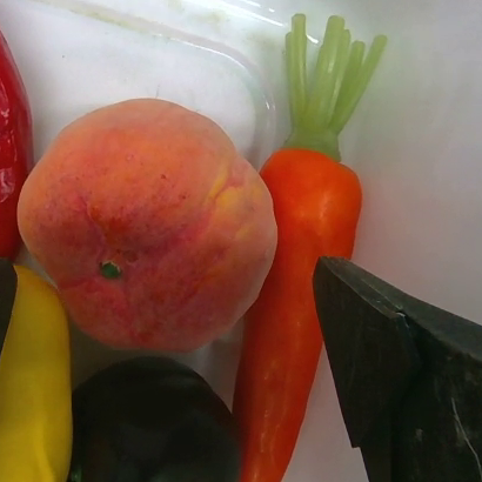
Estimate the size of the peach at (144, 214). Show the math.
True span ~ 7.6 cm
Opposite edges: (84, 116), (219, 335)
Span in pixels = sqrt((219 - 84)**2 + (335 - 116)**2) = 257 px
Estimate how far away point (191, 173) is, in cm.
13.6
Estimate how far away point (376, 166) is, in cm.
17.8
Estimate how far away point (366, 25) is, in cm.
18.0
